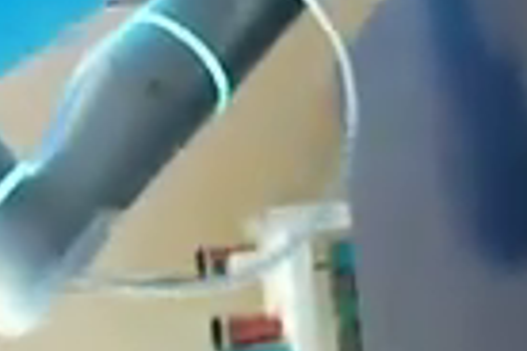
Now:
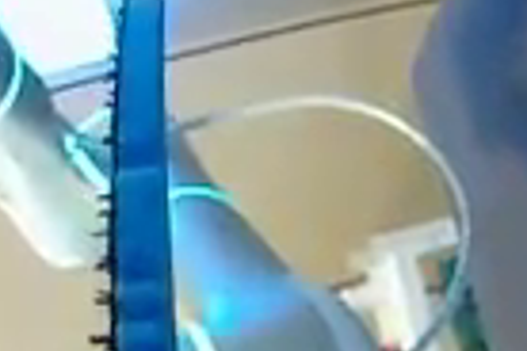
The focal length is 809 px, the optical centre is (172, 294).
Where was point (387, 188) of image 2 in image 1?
[292, 163]
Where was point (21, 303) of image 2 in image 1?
out of view
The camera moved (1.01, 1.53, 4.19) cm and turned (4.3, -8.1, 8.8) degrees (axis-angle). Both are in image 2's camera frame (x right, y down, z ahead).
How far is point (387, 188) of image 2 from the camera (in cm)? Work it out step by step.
Same point in image 1: (292, 163)
Lens distortion: too large to triangulate
Depth ≈ 214.1 cm
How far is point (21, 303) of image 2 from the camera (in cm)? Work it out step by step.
Same point in image 1: out of view, so can't triangulate
Depth ≈ 227.0 cm
